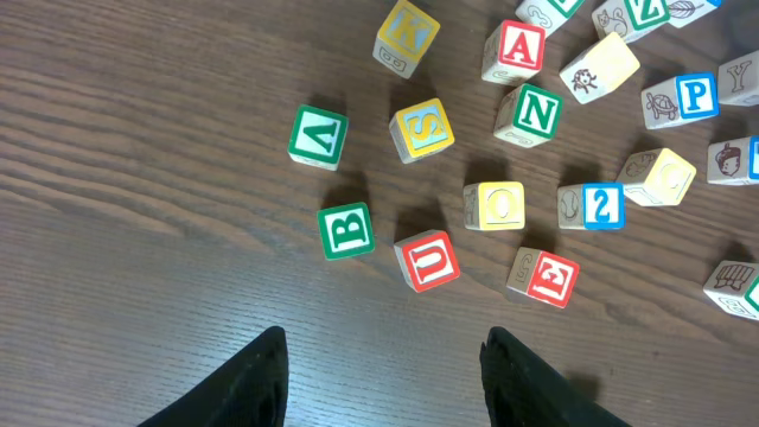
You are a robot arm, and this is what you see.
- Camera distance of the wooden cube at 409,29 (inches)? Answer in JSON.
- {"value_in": 9.2}
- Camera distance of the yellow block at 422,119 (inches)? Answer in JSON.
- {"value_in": 9.2}
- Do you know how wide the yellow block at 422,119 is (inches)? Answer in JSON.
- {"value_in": 1.1}
